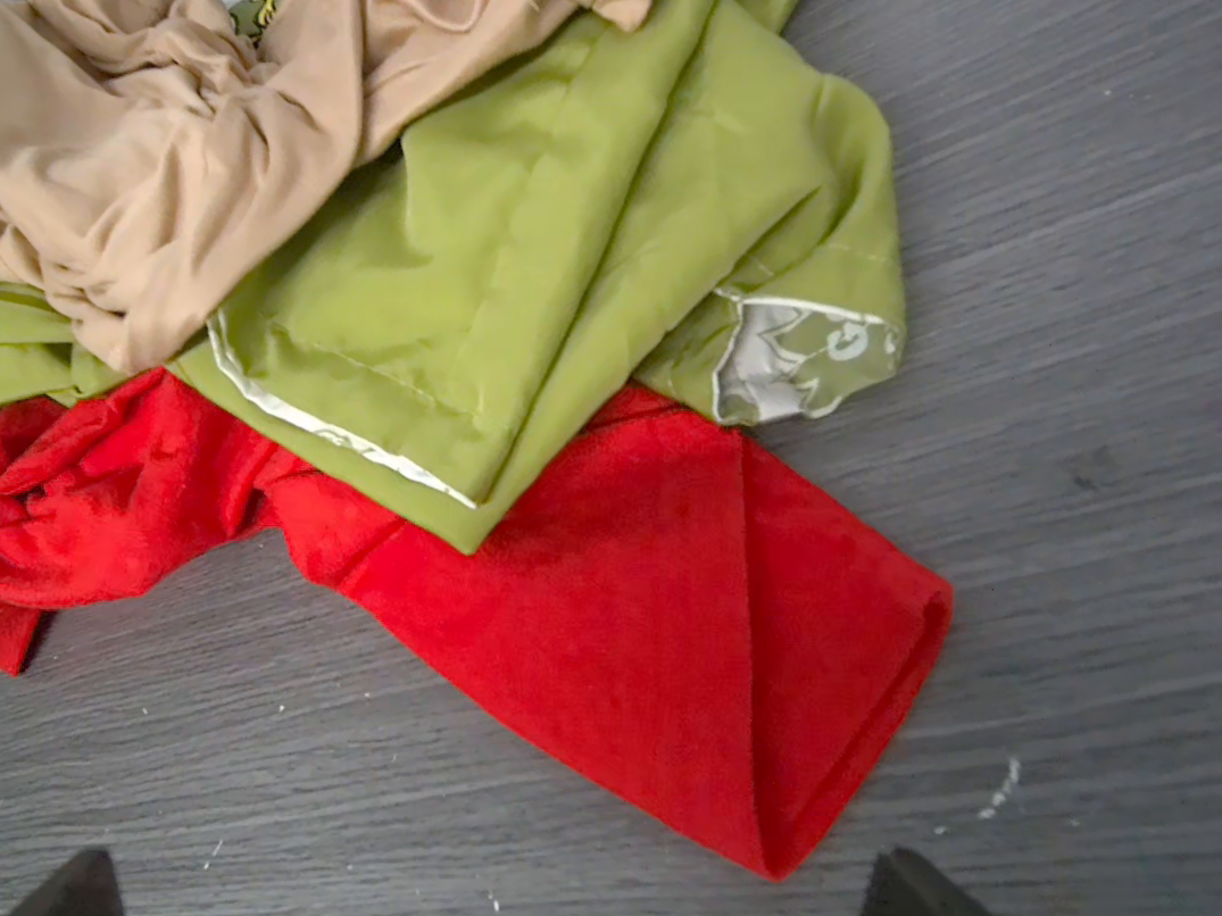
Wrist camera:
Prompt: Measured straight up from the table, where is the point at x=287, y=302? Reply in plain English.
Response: Its height is 6.1 centimeters.

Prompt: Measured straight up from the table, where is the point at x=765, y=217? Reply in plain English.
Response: Its height is 4.1 centimeters.

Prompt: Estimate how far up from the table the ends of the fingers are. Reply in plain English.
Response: I'd estimate 8.1 centimeters.

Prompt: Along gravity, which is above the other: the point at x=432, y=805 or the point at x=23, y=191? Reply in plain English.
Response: The point at x=23, y=191 is higher.

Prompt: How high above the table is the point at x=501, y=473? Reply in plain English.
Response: Its height is 3.4 centimeters.

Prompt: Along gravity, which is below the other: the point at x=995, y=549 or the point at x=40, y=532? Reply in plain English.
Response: The point at x=995, y=549 is lower.

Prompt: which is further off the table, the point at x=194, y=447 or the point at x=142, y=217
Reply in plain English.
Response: The point at x=142, y=217 is higher.

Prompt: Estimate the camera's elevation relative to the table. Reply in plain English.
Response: It's 17.3 centimeters up.

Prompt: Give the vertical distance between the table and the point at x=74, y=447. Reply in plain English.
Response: It's 5.5 centimeters up.

